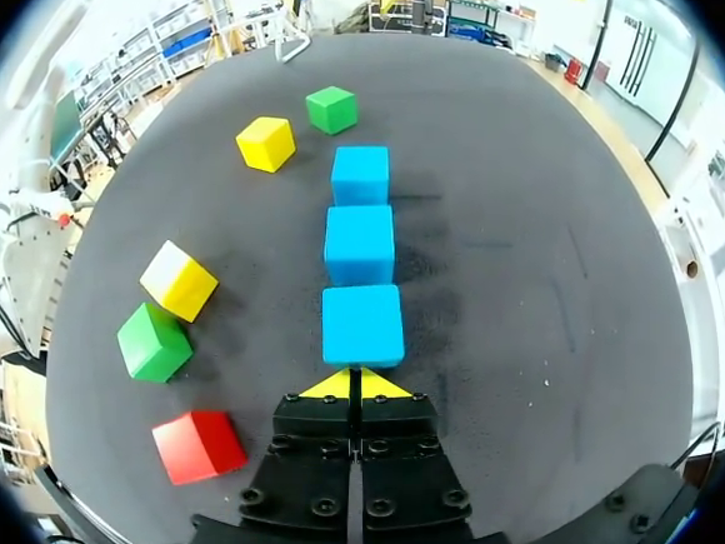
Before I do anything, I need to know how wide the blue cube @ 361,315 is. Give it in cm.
~2.9 centimetres

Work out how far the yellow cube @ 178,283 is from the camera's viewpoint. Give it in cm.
~10.9 centimetres

